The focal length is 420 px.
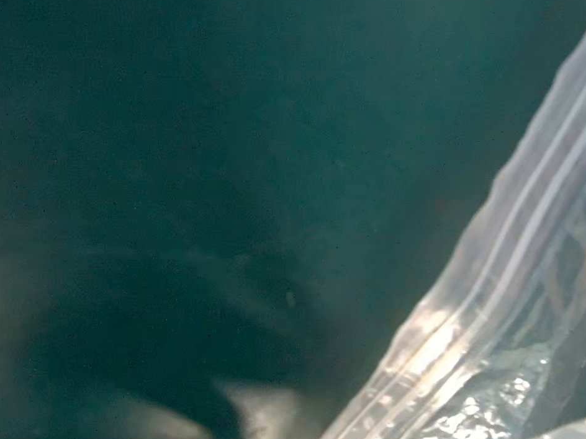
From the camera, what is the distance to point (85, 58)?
0.241 ft

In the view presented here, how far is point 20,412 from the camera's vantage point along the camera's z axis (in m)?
0.08

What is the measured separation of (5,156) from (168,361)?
0.142 feet

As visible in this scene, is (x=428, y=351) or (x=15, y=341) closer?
(x=15, y=341)

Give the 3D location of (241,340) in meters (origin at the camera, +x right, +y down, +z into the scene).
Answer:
(-0.011, 0.025, 0.093)

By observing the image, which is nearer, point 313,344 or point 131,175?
point 131,175

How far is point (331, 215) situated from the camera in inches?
3.71

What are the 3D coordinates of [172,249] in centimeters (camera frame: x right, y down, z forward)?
(-2.2, 0.6, 8.4)

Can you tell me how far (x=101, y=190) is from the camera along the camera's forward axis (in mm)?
78

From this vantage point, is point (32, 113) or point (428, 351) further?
point (428, 351)

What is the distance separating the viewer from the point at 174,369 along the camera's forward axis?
0.09m

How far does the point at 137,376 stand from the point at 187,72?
55mm

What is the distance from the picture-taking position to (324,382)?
0.10 meters

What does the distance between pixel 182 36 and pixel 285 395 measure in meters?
0.07

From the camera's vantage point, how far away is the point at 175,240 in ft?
0.28

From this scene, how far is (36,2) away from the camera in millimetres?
70

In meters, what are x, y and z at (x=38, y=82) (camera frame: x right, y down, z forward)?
(-0.037, -0.019, 0.072)

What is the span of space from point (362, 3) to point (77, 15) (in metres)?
0.05

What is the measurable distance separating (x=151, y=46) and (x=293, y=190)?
0.03 metres

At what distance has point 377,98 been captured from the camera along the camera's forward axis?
92mm

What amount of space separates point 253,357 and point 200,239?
2.9cm
